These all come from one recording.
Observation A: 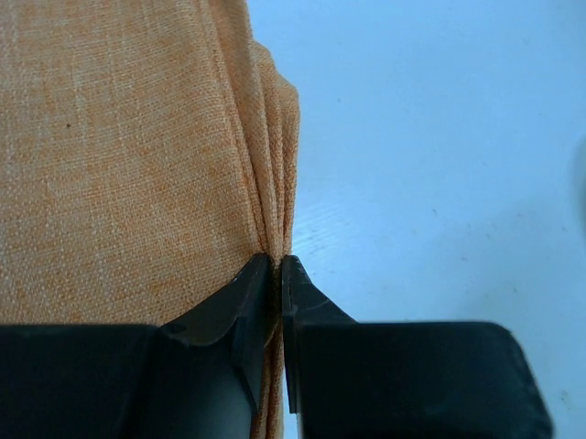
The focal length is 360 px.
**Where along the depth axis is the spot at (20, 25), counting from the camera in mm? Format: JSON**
{"result_mm": 159}

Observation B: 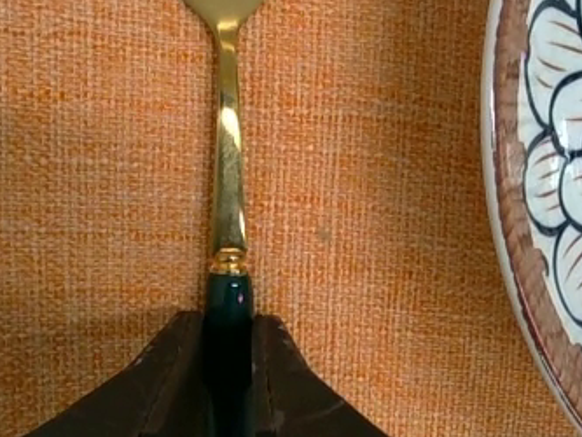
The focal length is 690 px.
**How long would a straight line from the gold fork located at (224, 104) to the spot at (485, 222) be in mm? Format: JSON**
{"result_mm": 66}

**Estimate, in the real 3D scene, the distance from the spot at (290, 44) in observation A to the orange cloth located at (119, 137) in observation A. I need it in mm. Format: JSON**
{"result_mm": 175}

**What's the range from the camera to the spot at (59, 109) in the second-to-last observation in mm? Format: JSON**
{"result_mm": 151}

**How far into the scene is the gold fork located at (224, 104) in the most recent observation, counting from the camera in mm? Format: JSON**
{"result_mm": 140}

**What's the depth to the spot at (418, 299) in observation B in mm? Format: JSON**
{"result_mm": 158}

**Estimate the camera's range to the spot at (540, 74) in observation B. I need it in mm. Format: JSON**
{"result_mm": 139}

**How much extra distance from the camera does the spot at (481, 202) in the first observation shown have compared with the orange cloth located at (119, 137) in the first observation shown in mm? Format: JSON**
{"result_mm": 131}

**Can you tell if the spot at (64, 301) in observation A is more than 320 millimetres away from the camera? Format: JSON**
{"result": false}

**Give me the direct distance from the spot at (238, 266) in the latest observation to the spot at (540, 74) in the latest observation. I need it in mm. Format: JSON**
{"result_mm": 72}

